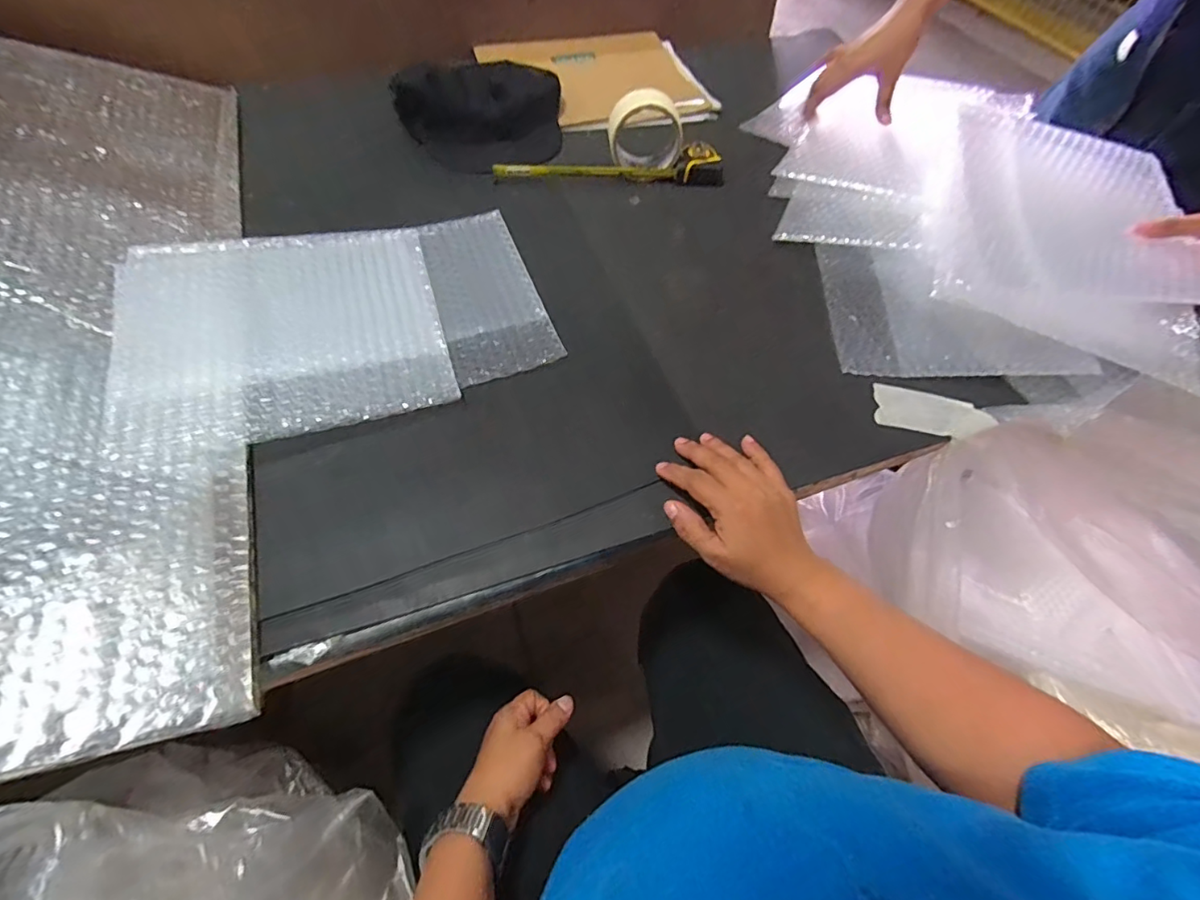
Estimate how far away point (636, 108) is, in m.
0.629
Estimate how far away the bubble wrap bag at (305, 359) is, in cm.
47.9
